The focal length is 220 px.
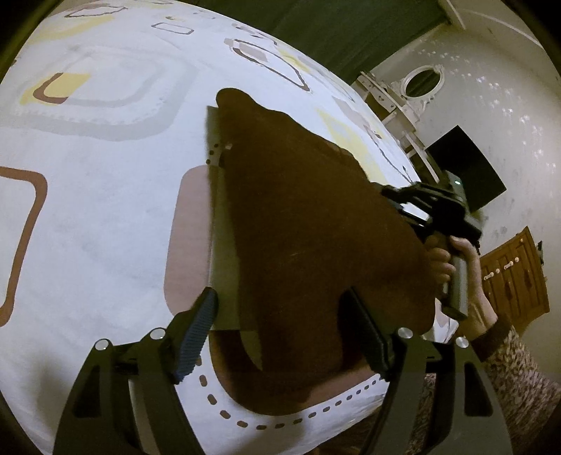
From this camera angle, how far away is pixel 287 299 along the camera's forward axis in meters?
0.094

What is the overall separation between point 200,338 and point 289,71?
0.708 meters

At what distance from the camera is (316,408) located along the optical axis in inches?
3.65

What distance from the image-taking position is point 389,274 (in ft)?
0.435

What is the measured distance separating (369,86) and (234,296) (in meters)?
2.752

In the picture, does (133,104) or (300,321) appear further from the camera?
(133,104)

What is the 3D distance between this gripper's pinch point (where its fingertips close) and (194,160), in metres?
0.102

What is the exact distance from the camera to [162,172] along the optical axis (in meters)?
0.114

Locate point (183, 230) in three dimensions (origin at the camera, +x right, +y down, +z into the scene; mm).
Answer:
(-51, -1, 106)

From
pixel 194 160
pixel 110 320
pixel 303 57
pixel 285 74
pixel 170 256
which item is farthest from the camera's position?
pixel 303 57

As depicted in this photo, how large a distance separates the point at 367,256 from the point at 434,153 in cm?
201.7

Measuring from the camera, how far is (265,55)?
1.646ft

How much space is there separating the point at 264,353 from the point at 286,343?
0.013 m

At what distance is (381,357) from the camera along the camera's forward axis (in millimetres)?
62

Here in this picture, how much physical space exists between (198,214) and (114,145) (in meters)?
0.077

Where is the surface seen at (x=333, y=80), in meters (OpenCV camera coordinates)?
(0.293, -0.831, 0.932)

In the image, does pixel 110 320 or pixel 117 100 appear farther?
pixel 117 100

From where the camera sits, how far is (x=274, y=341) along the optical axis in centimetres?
9.0

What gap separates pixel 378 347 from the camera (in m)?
0.067

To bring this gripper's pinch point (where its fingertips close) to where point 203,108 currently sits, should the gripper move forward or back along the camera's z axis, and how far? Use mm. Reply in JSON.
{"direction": "forward", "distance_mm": 40}

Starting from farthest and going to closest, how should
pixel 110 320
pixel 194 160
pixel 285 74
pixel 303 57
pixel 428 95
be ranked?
pixel 428 95
pixel 303 57
pixel 285 74
pixel 194 160
pixel 110 320

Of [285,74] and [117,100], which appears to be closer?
[117,100]

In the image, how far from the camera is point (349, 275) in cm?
11.3

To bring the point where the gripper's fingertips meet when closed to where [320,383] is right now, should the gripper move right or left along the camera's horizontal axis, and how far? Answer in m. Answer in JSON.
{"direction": "right", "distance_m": 0.024}

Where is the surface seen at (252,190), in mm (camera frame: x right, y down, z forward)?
(-14, -23, 114)

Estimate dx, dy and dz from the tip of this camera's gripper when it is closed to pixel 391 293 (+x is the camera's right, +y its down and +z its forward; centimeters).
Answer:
(7.8, 0.8, 0.0)

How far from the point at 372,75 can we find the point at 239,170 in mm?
2920
